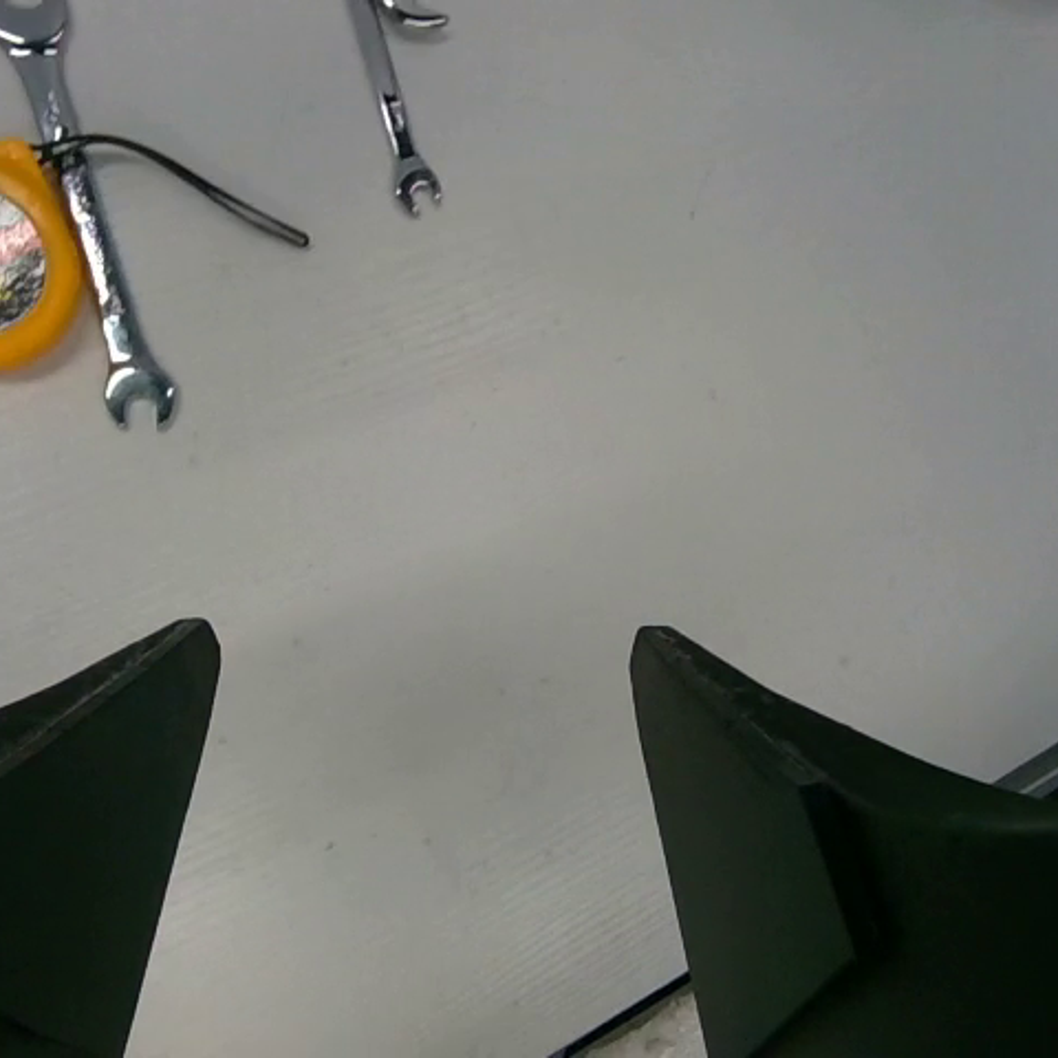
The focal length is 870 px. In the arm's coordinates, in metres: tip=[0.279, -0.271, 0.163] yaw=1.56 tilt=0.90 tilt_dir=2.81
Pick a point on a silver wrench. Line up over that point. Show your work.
Silver wrench: pixel (31, 31)
Where the gripper would land: (280, 576)
Error right in the image ≈ -0.072 m
Error up in the image ≈ 0.158 m
Image right, in the arm's axes = (cos(yaw), sin(yaw)) = (cos(1.56), sin(1.56)) = (0.011, 1.000)
Image up, in the arm's axes = (-sin(yaw), cos(yaw)) = (-1.000, 0.011)
Move = error right * image right + error up * image up = -0.072 * (0.011, 1.000) + 0.158 * (-1.000, 0.011) = (-0.159, -0.070) m
Target = tip + move = (0.279, -0.271) + (-0.159, -0.070) = (0.120, -0.341) m
Distance to move = sqrt((-0.159)^2 + (-0.070)^2) = 0.174 m
Lined up before the move (within 0.02 m)? 0.174 >= 0.02, so no
